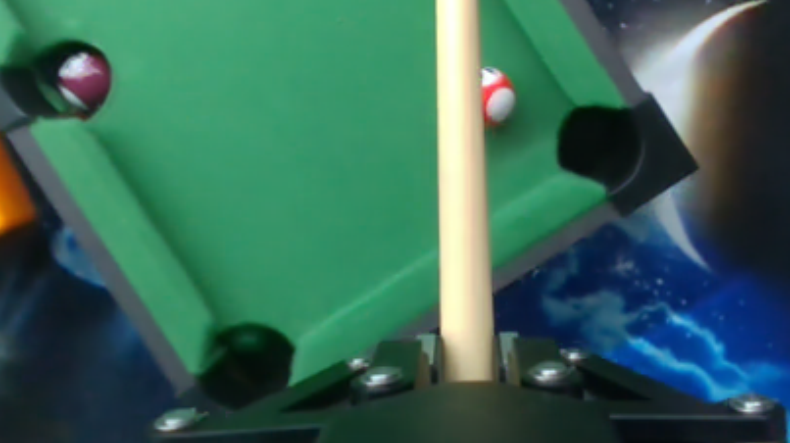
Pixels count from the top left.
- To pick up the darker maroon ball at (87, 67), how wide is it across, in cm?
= 2.3
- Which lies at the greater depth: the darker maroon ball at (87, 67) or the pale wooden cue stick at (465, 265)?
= darker maroon ball
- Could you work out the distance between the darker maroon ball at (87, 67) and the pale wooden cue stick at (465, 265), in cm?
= 27.1
